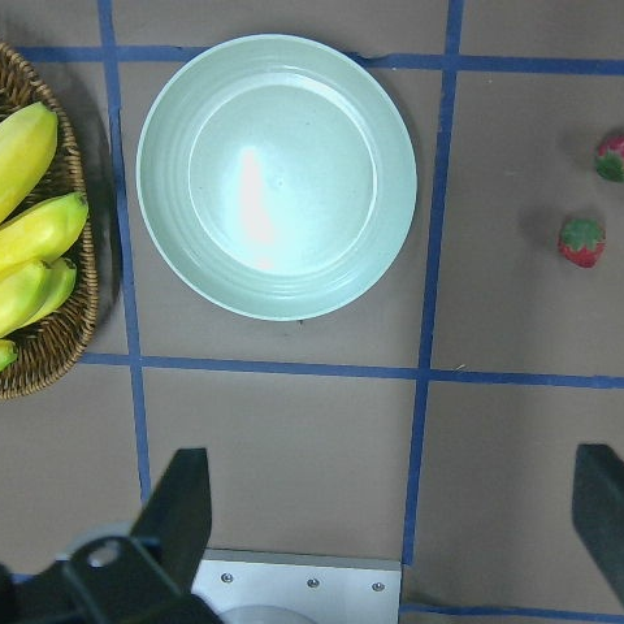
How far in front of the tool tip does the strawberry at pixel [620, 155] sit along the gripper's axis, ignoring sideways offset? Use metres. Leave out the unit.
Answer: 0.273
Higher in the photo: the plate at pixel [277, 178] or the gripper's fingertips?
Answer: the plate at pixel [277, 178]
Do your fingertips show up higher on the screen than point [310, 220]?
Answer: no
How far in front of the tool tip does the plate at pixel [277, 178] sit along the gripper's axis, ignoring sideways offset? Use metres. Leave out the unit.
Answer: 0.302
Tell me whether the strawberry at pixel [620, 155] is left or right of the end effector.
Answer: right
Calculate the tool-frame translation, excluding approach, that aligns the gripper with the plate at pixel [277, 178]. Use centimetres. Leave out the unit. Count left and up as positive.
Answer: (6.9, 7.4)
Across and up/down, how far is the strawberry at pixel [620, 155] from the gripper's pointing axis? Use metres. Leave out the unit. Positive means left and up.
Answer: (-0.165, 0.089)
